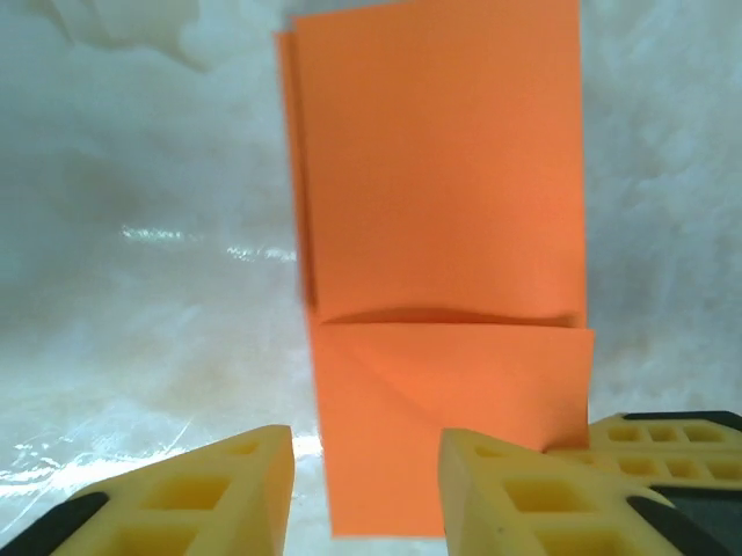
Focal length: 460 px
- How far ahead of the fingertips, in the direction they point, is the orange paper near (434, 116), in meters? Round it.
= 0.10
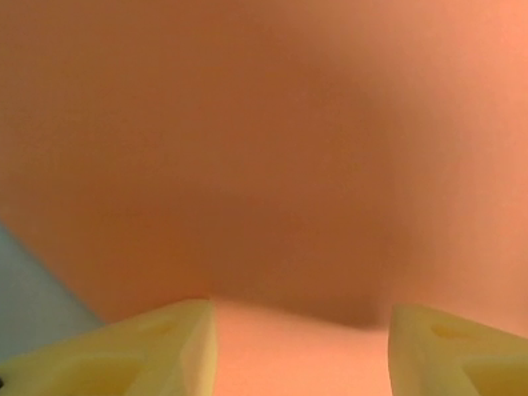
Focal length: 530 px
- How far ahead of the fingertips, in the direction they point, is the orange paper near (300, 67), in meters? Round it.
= 0.02
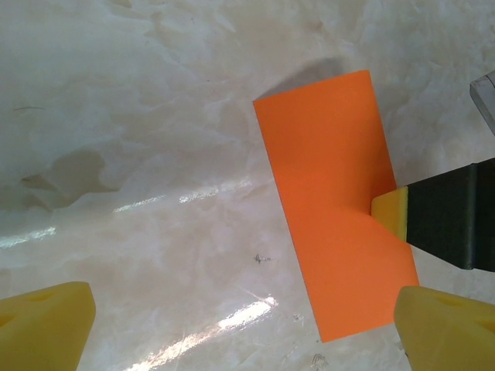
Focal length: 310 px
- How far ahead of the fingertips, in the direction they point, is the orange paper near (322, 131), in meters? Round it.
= 0.15
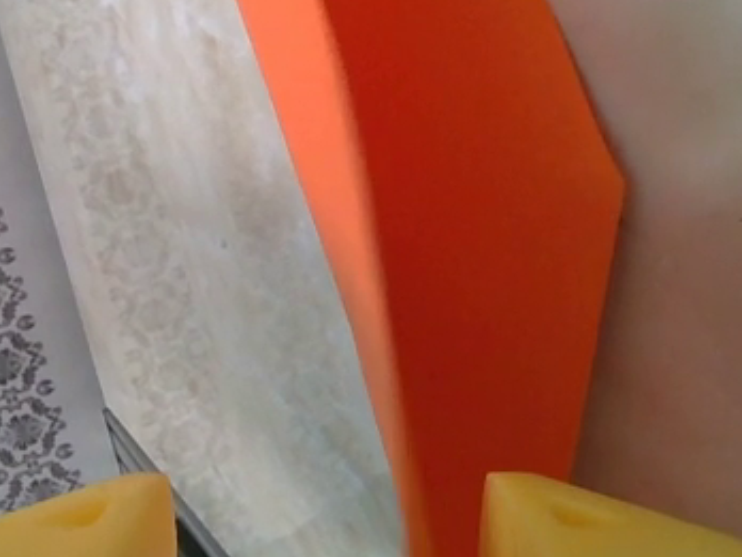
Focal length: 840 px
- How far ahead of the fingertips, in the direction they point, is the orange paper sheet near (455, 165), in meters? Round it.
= 0.05
